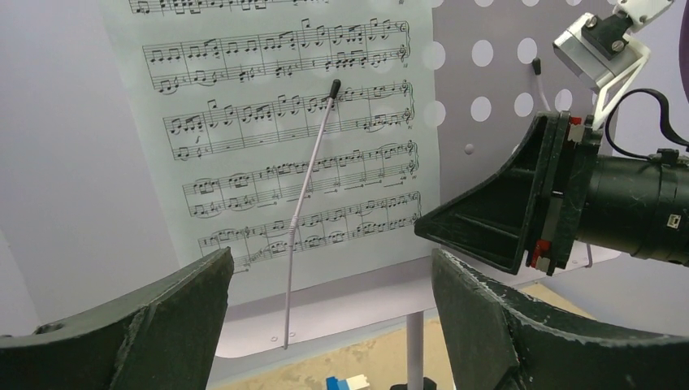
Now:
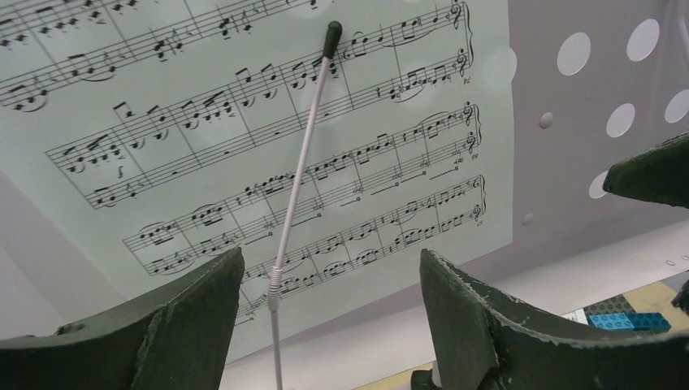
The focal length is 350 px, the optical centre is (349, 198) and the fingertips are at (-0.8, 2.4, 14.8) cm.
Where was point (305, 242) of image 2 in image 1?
[296, 215]
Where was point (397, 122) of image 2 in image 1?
[366, 144]
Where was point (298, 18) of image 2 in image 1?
[318, 74]
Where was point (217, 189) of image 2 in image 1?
[249, 164]
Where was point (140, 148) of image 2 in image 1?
[213, 127]
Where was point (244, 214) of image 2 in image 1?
[262, 185]
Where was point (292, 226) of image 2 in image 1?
[290, 200]
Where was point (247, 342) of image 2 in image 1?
[249, 290]
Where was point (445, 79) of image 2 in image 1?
[397, 123]
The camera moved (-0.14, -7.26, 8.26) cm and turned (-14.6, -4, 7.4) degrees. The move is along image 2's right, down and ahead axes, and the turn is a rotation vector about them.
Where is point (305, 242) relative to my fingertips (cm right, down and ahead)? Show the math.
In image 1: (296, 215)
Lens distortion: small
Corrected for the turn = (296, 215) rotated by (14.6, 4, -7.4) degrees = (317, 130)
Shift in y = 130 - 242 = -112 px
Pixels from centre = 130 - 198 = -68 px
Depth = (focal length · move down - pixels from centre · move ahead) / shift = (350 · (-7.26) - (-68) · 8.26) / (-112) = (-2541 - (-561.68)) / (-112) = -1979.32 / (-112) = 17.7 cm
Right of the camera = (x - centre x) · depth / focal length = (305 - 349) · 17.7 / 350 = -2.2 cm
Down from the camera = (y - centre y) · depth / focal length = (242 - 198) · 17.7 / 350 = 2.2 cm
From the fingertips = (right, down, depth) - fingertips = (-2.2, 2.2, 17.7) - (-0.8, 2.4, 14.8) = (-1.4, -0.2, 2.9) cm
Between the fingers? no
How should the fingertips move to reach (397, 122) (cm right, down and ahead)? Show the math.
In image 1: (366, 144)
Lens distortion: small
Corrected for the turn = (366, 144) rotated by (14.6, 4, -7.4) degrees = (379, 43)
Shift in y = 43 - 122 = -79 px
Pixels from centre = 43 - 198 = -155 px
Depth = (focal length · move down - pixels from centre · move ahead) / shift = (350 · (-7.26) - (-155) · 8.26) / (-79) = (-2541 - (-1280.3)) / (-79) = -1260.7 / (-79) = 16.0 cm
Right of the camera = (x - centre x) · depth / focal length = (397 - 349) · 16.0 / 350 = 2.2 cm
Down from the camera = (y - centre y) · depth / focal length = (122 - 198) · 16.0 / 350 = -3.5 cm
From the fingertips = (right, down, depth) - fingertips = (2.2, -3.5, 16.0) - (-0.8, 2.4, 14.8) = (3.0, -5.9, 1.2) cm
Between the fingers? no
